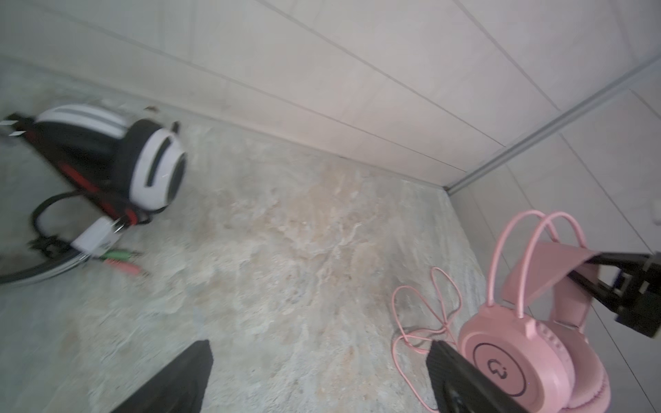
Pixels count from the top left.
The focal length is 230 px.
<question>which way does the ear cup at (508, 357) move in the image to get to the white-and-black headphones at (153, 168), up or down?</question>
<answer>up</answer>
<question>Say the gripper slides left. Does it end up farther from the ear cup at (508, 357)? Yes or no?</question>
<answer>yes</answer>
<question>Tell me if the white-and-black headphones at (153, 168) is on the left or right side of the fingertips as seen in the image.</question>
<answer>left</answer>
